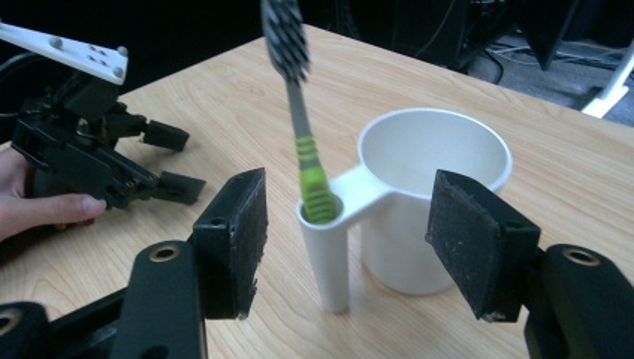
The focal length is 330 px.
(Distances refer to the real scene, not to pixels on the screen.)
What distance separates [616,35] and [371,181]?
7.059 ft

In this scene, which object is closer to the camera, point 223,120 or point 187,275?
point 187,275

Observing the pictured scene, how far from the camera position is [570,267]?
6.1 cm

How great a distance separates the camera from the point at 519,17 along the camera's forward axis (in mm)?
1673

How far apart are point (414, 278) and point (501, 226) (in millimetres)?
139

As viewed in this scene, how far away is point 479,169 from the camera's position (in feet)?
0.617

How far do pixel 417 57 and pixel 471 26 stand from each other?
0.268 m

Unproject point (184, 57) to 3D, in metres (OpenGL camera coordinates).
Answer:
(-0.406, 0.374, -0.996)

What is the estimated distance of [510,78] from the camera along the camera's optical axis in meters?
1.532

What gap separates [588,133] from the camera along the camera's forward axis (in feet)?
1.014

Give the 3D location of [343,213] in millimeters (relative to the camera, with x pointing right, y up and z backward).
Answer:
(12, -15, -142)

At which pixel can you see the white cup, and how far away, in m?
(405,234), 0.166 m

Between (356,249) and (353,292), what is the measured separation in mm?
34

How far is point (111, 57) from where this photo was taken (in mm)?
237

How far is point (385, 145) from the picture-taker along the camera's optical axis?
203mm

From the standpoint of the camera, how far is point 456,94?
14.88 inches

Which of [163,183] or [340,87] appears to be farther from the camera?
[340,87]

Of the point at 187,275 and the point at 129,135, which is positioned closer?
the point at 187,275
